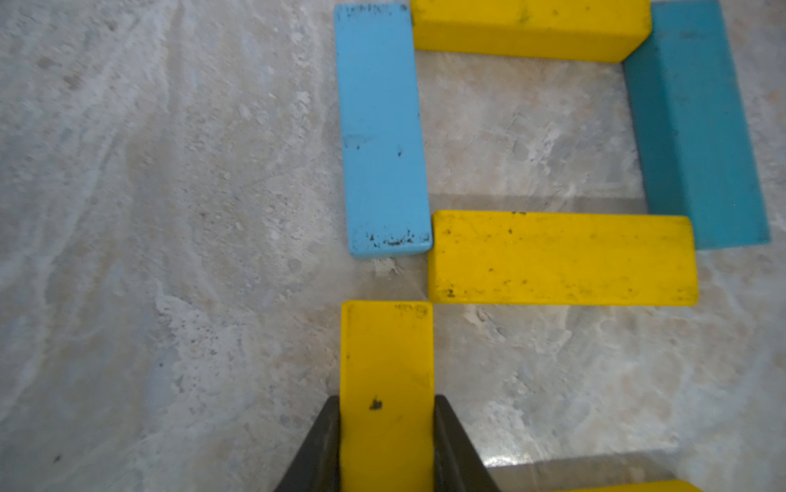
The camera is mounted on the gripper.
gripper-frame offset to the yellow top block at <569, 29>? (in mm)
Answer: right 67 mm, up 110 mm and forward 64 mm
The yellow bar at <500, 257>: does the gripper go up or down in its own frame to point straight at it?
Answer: up
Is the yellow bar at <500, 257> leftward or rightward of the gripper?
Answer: right
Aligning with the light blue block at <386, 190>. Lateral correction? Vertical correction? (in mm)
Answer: left 1 mm and up 62 mm
